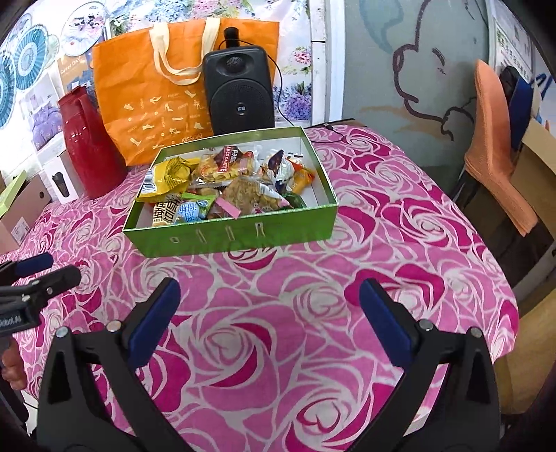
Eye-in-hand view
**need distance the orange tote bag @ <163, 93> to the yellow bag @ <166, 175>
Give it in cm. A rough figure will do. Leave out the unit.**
25

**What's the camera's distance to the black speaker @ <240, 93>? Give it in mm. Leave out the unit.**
332

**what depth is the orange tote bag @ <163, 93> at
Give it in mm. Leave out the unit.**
361

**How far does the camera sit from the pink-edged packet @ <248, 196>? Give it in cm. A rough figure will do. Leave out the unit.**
24

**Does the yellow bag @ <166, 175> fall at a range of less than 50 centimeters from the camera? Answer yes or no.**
yes

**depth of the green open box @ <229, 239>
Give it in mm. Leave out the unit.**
260

